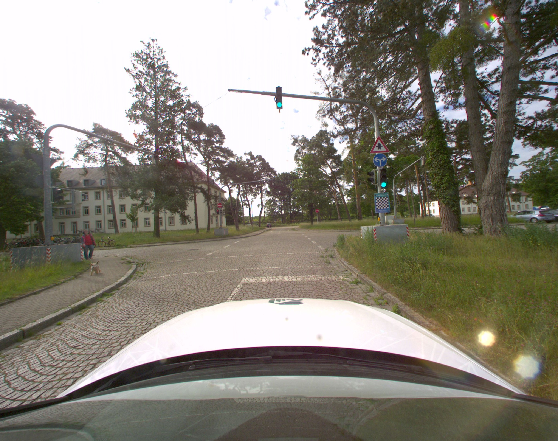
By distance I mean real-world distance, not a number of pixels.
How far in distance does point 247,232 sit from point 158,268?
23215 millimetres

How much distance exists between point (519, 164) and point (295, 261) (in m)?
87.7

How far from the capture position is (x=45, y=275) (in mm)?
6694

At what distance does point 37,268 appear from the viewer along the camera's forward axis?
6.73 meters

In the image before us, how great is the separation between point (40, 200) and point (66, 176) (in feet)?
142

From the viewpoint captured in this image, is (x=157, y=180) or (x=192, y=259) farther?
(x=157, y=180)

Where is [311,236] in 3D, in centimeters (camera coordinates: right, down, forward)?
(265, 162, 1947)

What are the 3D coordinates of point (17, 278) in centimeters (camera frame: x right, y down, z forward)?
(-722, 160, 568)

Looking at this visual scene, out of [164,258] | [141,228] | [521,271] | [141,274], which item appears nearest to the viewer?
[521,271]

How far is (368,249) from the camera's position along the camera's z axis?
6.06 metres

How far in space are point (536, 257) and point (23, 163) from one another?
36765mm

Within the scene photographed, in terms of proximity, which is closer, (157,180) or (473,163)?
(473,163)

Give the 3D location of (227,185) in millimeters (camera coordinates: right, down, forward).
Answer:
(-7014, -4310, 26643)

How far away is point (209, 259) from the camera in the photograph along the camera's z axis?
960 cm

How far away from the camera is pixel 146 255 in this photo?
13075 mm

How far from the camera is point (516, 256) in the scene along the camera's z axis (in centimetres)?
483

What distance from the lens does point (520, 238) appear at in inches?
229

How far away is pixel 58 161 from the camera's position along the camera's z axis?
9502 mm

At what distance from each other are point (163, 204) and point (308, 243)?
51.4 ft

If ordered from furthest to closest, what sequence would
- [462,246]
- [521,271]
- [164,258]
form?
1. [164,258]
2. [462,246]
3. [521,271]

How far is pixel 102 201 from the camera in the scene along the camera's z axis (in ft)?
163

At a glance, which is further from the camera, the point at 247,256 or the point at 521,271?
the point at 247,256

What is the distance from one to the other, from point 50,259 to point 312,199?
1252 inches
